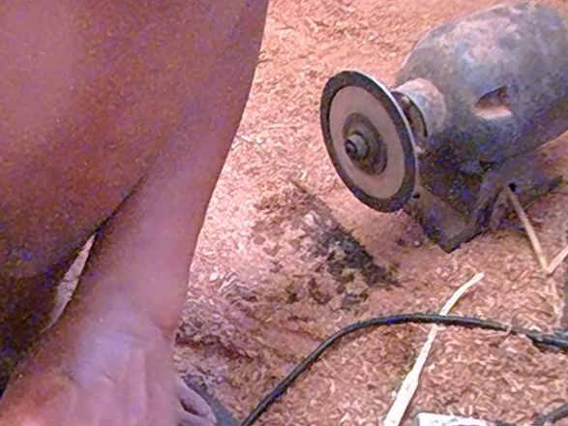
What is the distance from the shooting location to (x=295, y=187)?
647mm

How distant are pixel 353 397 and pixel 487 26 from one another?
342 millimetres

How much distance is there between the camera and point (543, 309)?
0.532 metres

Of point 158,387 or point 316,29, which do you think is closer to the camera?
point 158,387

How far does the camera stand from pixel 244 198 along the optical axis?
0.643 m

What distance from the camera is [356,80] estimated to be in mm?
476

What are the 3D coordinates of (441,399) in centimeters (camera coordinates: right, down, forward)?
(12.7, 15.0, 47.4)

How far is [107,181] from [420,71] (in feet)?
1.087

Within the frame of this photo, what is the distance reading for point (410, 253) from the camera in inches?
23.35

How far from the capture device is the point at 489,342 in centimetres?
49.7

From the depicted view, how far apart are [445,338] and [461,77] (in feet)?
0.732

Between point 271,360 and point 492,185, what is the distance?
0.906 feet

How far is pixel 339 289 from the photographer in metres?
0.555

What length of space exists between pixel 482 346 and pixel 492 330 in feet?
0.059

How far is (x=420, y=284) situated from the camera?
556 mm

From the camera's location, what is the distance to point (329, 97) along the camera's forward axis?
513 mm

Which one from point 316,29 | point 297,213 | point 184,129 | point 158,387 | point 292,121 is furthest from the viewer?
point 316,29

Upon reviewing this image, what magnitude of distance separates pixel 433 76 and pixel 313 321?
0.242 metres

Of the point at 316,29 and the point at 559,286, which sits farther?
the point at 316,29

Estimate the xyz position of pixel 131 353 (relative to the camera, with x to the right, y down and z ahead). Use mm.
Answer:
(-75, 69, 292)

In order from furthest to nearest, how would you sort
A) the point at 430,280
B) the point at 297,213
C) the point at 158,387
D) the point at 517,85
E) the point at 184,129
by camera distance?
the point at 297,213
the point at 430,280
the point at 517,85
the point at 184,129
the point at 158,387

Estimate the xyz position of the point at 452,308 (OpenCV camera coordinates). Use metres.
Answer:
(0.152, 0.086, 0.533)

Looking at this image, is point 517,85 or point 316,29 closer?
point 517,85
